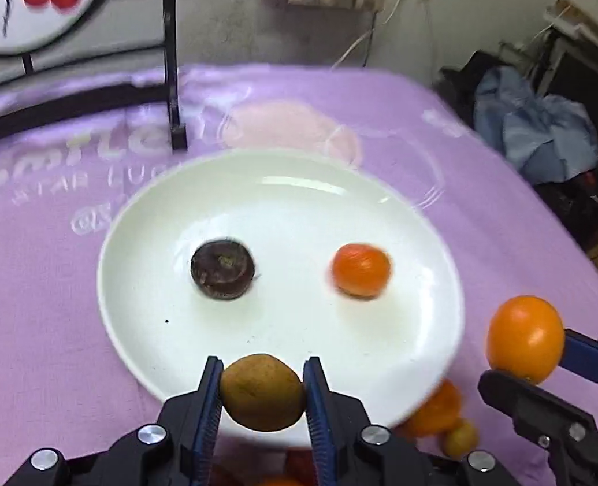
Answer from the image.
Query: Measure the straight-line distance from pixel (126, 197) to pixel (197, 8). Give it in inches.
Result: 32.2 inches.
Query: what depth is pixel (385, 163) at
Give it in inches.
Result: 15.2 inches.
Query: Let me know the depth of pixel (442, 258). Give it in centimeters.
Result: 26.8 centimeters.
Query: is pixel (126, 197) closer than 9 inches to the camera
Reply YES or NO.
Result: NO.
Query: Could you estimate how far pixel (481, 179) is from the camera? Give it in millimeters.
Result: 414 millimeters.
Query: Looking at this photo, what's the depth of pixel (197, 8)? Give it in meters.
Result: 0.812 meters.
